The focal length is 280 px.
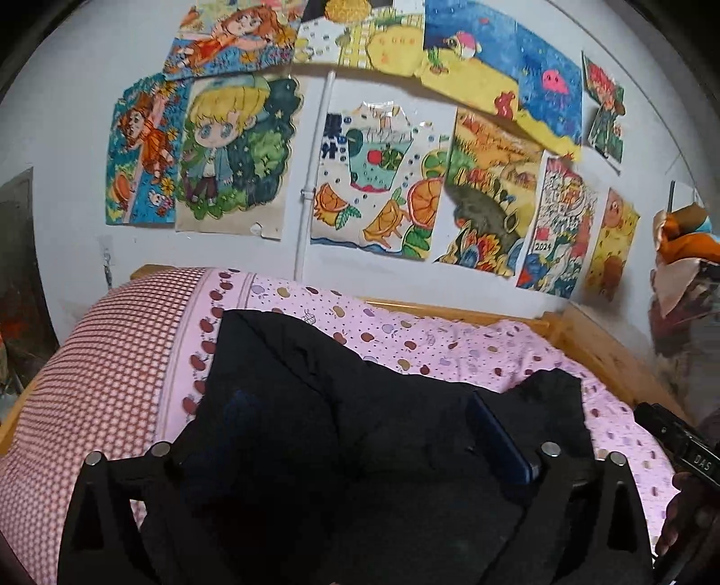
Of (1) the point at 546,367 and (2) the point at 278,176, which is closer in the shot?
(1) the point at 546,367

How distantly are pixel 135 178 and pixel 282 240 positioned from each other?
407 mm

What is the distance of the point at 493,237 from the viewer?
0.585m

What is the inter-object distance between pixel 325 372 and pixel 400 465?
11.4cm

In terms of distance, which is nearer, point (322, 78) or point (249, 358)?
point (249, 358)

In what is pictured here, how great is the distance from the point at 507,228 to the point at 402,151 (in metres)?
0.309

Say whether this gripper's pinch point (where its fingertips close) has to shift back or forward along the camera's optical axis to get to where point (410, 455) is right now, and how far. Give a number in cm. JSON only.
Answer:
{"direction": "forward", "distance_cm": 6.6}

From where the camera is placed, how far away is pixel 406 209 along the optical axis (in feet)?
1.781

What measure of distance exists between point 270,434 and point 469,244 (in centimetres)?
57.2

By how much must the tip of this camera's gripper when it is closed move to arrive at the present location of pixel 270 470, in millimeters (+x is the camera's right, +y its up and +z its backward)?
(-65, -85, -49)

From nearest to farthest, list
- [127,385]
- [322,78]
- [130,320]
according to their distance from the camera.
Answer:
1. [127,385]
2. [130,320]
3. [322,78]

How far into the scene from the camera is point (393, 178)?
20.12 inches

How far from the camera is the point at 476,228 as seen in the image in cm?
57.3

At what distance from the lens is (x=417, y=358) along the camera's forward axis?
0.399 metres

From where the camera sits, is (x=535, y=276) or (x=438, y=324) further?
(x=535, y=276)

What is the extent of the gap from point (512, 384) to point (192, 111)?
2.607ft

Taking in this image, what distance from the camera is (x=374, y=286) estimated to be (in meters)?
0.616

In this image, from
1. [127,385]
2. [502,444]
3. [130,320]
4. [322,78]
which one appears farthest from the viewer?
[322,78]

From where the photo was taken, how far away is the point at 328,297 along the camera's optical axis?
425mm

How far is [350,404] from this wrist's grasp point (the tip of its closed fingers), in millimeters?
119

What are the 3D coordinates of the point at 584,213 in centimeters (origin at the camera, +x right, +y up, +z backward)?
(66.3, 28.8, -56.0)

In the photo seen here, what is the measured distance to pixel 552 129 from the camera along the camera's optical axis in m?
0.446

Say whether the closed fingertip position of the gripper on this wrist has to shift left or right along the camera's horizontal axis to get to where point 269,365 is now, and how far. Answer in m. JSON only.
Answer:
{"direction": "left", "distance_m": 0.085}

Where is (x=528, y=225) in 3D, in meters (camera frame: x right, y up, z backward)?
(0.429, 0.218, -0.572)

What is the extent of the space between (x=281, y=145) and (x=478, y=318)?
22.29 inches

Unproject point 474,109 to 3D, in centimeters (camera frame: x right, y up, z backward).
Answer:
(25.6, 43.7, -43.8)

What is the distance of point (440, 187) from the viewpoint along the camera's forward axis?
0.525 m
